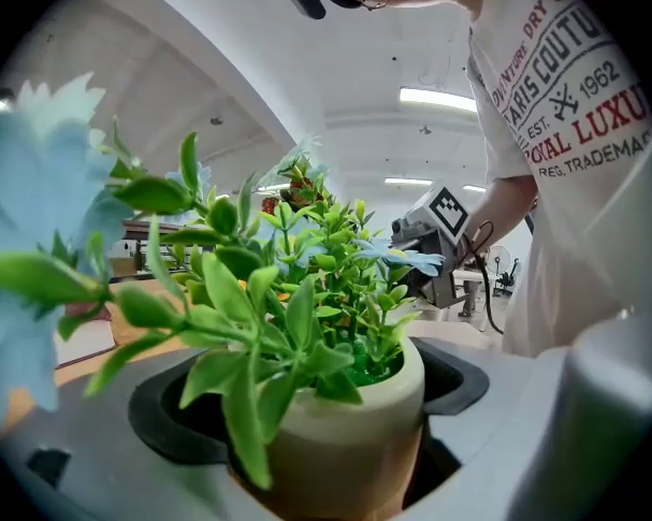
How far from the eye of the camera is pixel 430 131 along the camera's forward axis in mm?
1849

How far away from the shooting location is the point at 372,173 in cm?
428.0

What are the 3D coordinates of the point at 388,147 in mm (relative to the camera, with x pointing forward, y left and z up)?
(3167, -1433, 2575)

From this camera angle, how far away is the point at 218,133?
2.596m

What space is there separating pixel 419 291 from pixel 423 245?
68 millimetres

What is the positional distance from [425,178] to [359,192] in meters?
2.075

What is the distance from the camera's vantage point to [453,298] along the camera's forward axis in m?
0.194

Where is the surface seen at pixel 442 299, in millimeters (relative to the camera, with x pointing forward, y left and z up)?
(192, -158, -52)

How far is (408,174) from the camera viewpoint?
407.8 centimetres

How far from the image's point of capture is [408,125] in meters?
2.386

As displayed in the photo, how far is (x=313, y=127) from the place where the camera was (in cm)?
209.5

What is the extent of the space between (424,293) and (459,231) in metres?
0.094

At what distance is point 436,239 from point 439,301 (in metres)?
0.086

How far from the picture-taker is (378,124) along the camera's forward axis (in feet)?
8.227

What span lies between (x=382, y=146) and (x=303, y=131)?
2298 millimetres

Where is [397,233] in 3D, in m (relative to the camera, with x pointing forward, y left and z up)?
(0.239, -0.111, 0.042)

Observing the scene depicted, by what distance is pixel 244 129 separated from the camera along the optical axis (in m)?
2.624

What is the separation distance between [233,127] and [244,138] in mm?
383
